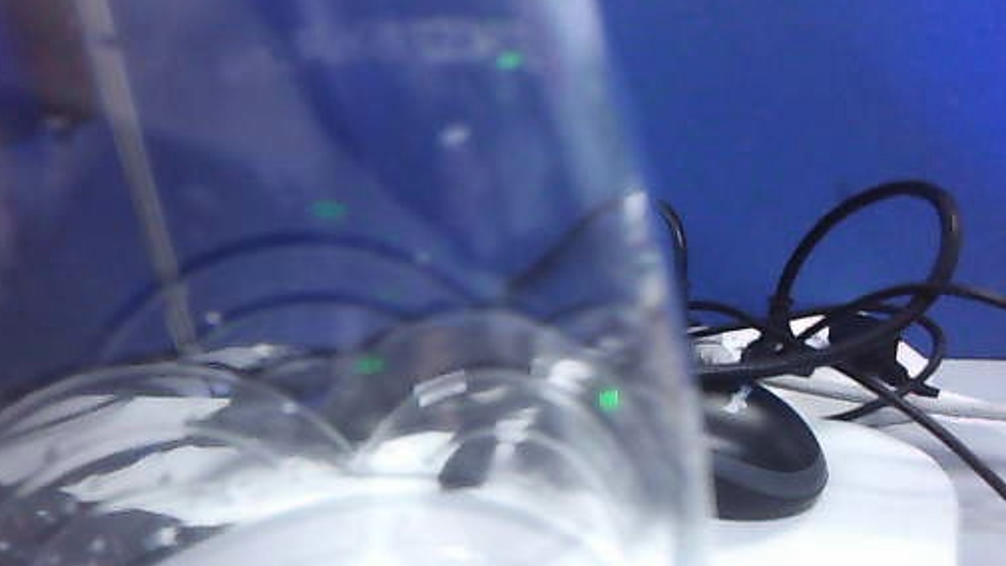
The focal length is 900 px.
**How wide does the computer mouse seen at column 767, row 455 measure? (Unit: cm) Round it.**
Approx. 3 centimetres

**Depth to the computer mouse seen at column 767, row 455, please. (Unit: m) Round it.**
Approx. 0.28 metres

